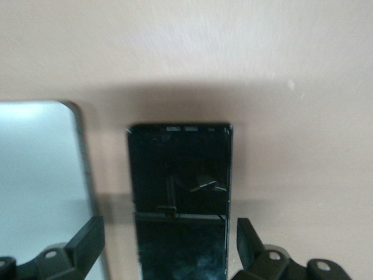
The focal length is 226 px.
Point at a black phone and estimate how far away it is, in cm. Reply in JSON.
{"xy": [178, 192], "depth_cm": 15.0}
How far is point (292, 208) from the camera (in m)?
0.169
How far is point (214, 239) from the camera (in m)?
0.160
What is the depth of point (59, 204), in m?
0.173
